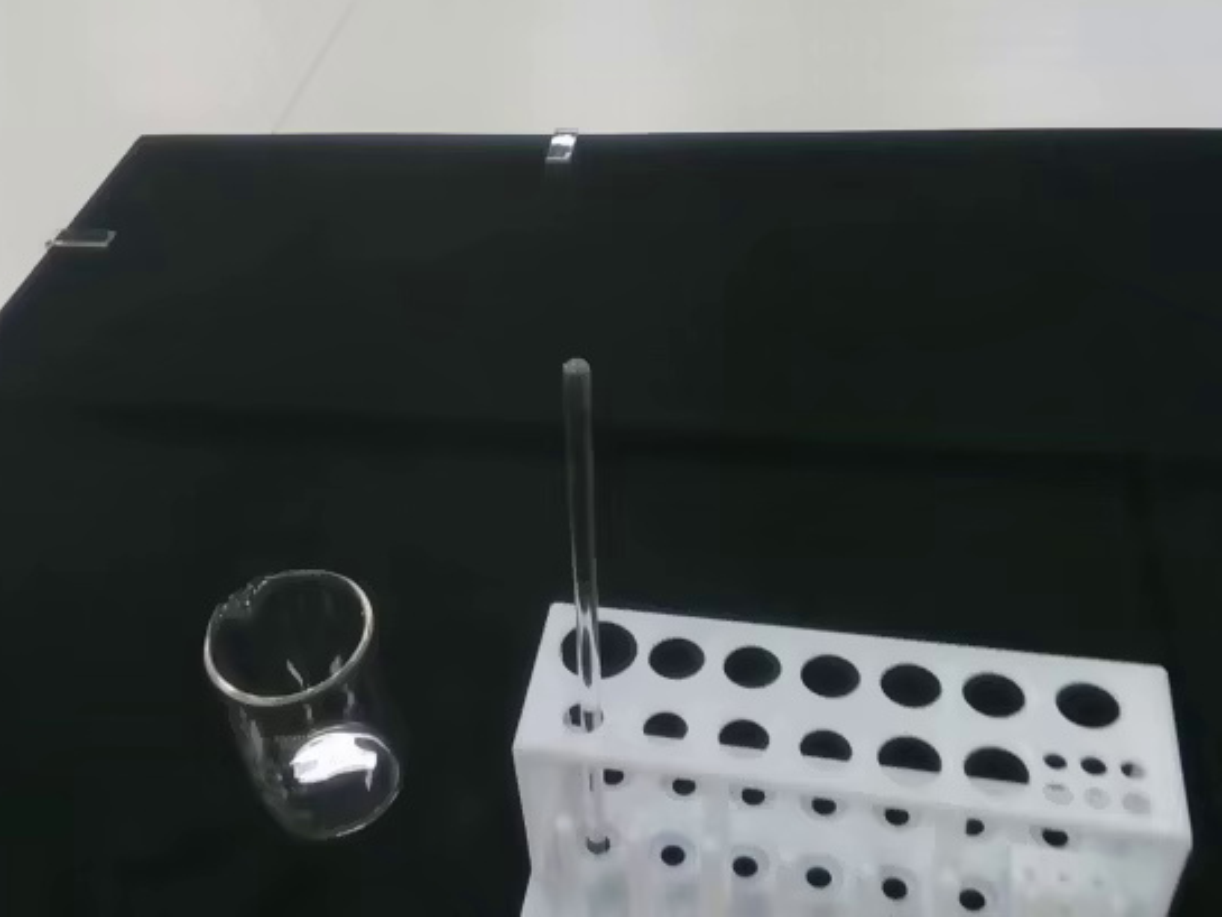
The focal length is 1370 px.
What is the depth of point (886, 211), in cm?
89.6
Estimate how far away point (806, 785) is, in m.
0.47
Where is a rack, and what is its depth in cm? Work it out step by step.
Location: (864, 761)
Edge pixels: (514, 760), (1178, 760)
Size in pixels = 1178 - 514 = 664 px
True size ≈ 22.8 cm
Depth = focal length × true size / size in pixels = 1370 × 22.8 / 664 = 47.0 cm
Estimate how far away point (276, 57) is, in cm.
113.0
